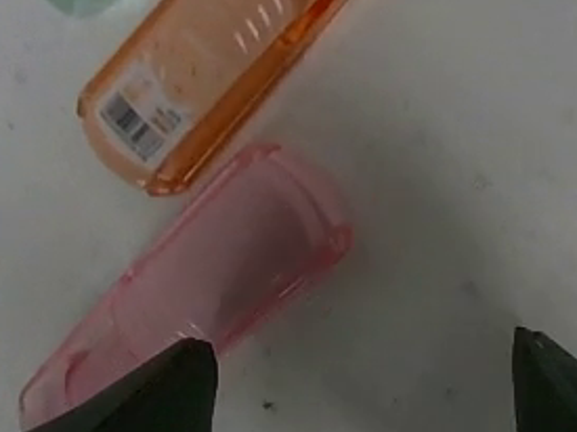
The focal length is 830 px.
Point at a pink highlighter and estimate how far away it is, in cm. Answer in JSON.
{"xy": [265, 229], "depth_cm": 15.1}
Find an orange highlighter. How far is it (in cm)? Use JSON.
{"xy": [189, 76], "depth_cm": 15.0}
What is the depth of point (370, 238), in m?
0.158
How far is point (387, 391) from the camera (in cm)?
16.1
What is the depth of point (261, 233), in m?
0.151
